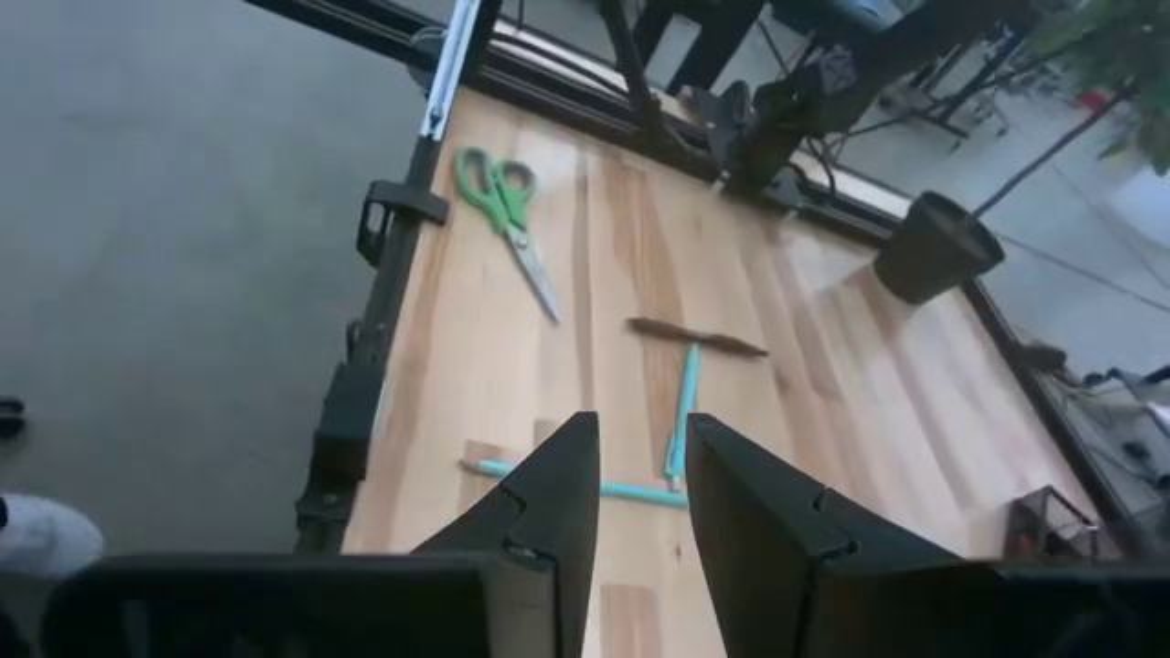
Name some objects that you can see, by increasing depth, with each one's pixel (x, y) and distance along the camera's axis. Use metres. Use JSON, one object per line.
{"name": "teal pen", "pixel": [485, 466], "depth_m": 0.354}
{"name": "brown wooden stick", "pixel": [646, 326], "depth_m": 0.491}
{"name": "green scissors", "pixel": [503, 189], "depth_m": 0.516}
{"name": "black wire basket", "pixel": [1042, 523], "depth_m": 0.527}
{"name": "black plant pot", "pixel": [931, 254], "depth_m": 0.685}

